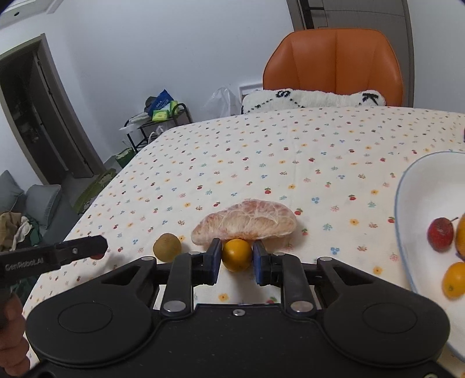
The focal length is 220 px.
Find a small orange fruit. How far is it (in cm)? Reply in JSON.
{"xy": [237, 254], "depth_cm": 12.9}
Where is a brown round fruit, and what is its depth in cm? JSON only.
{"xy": [167, 247], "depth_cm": 18.0}
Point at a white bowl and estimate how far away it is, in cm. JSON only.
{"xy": [418, 198], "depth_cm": 13.6}
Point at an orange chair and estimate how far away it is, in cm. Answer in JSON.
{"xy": [334, 61], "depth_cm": 56.9}
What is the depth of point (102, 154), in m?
2.323
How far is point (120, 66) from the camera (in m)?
1.592
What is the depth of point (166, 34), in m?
1.340
